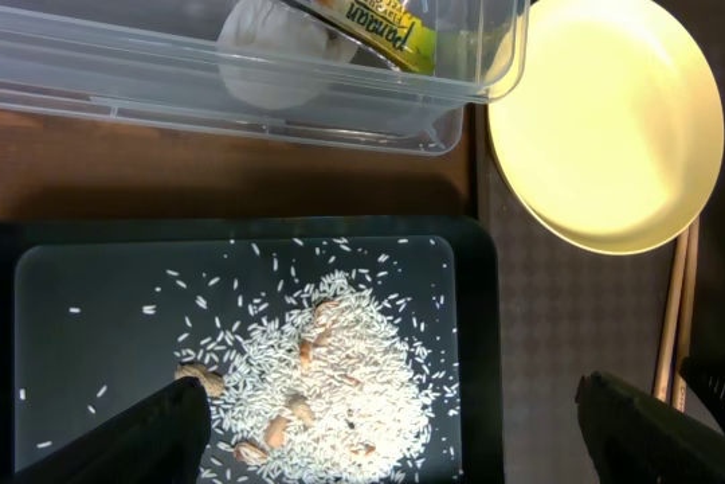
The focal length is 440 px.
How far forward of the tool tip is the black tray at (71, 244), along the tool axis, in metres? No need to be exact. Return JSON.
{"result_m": 0.14}
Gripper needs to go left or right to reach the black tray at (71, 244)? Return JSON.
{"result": "left"}
